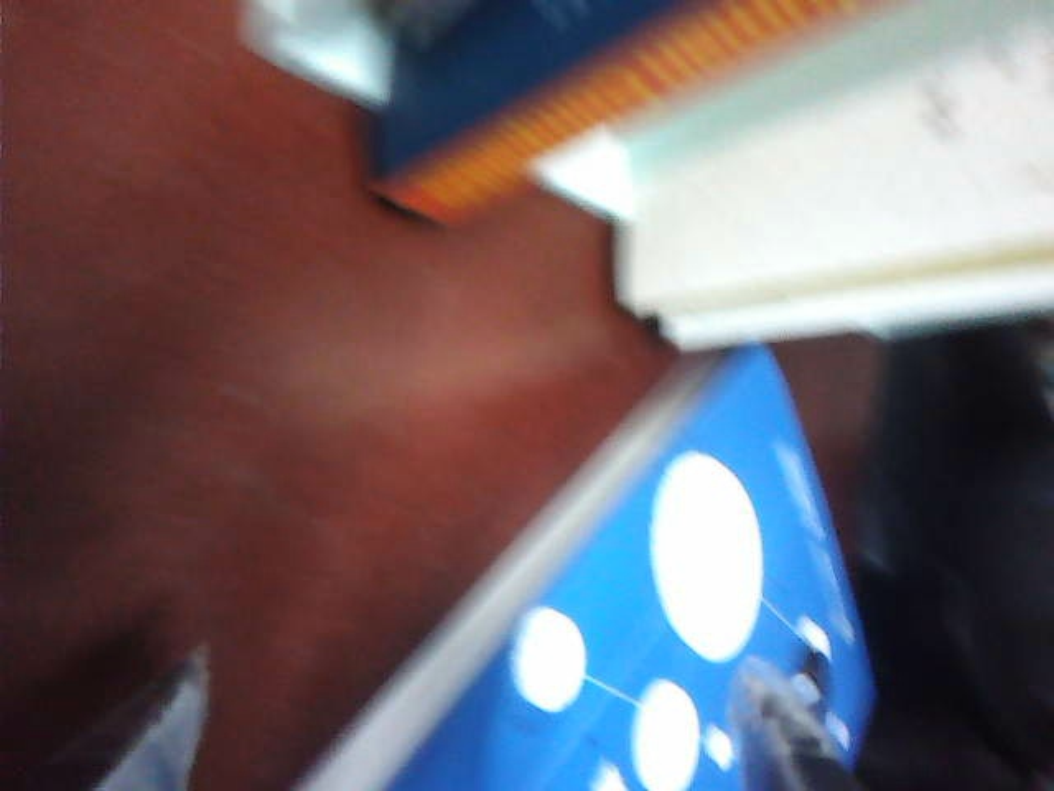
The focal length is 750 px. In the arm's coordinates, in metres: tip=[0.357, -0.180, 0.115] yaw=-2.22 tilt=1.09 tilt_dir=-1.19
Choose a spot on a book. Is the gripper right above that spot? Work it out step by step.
Book: at (682, 564)
Spot straight below the gripper: (225, 684)
Offset right in the picture ≈ 0.125 m
Offset up in the picture ≈ 0.035 m
Picture right, in the arm's axes = (cos(yaw), sin(yaw)) = (cos(-2.22), sin(-2.22)) = (-0.605, -0.797)
Picture up, in the arm's axes = (-sin(yaw), cos(yaw)) = (0.797, -0.605)
Move = offset right × picture right + offset up × picture up = 0.125 × (-0.605, -0.797) + 0.035 × (0.797, -0.605) = (-0.048, -0.121) m
New position = tip + move = (0.357, -0.180) + (-0.048, -0.121) = (0.309, -0.301) m
Length of the move = √((-0.048)² + (-0.121)²) = 0.130 m
Lined up (within 0.02 m)? 0.130 ≥ 0.02, so no
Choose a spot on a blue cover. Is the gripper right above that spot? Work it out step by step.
Blue cover: at (521, 729)
Spot straight below the gripper: (225, 684)
Offset right in the picture ≈ 0.060 m
Offset up in the picture ≈ -0.007 m
Picture right, in the arm's axes = (cos(yaw), sin(yaw)) = (cos(-2.22), sin(-2.22)) = (-0.605, -0.797)
Picture up, in the arm's axes = (-sin(yaw), cos(yaw)) = (0.797, -0.605)
Move = offset right × picture right + offset up × picture up = 0.060 × (-0.605, -0.797) + (-0.007) × (0.797, -0.605) = (-0.042, -0.044) m
New position = tip + move = (0.357, -0.180) + (-0.042, -0.044) = (0.315, -0.224) m
Length of the move = √((-0.042)² + (-0.044)²) = 0.061 m
Lined up (within 0.02 m)? 0.061 ≥ 0.02, so no
